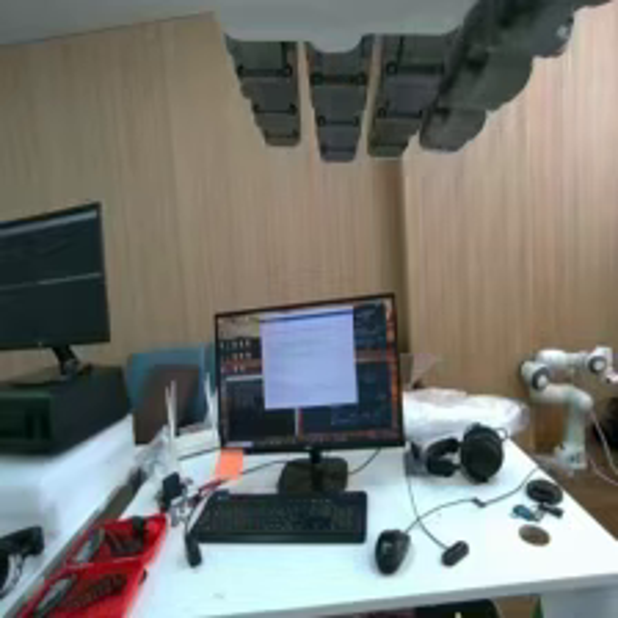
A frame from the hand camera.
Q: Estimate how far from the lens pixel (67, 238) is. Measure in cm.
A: Close to 118.5 centimetres.
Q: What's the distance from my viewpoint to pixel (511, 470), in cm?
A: The depth is 104.0 centimetres.
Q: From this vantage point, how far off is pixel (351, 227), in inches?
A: That's 110.0 inches.
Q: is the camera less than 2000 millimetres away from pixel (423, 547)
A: Yes
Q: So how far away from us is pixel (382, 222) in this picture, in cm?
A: It's about 278.3 centimetres away.
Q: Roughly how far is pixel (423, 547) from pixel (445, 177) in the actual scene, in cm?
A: Best guess: 214.0 centimetres.
